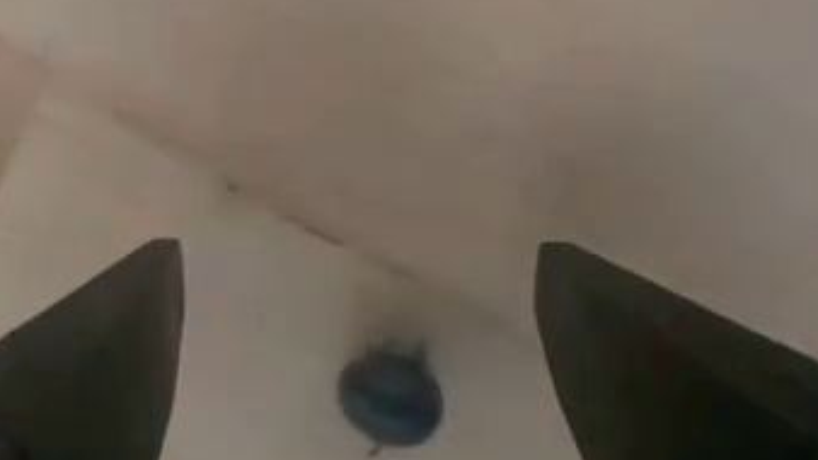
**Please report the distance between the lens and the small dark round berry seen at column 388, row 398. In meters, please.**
It's roughly 0.119 meters from the lens.

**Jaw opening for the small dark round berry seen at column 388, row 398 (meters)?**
Roughly 0.016 meters.

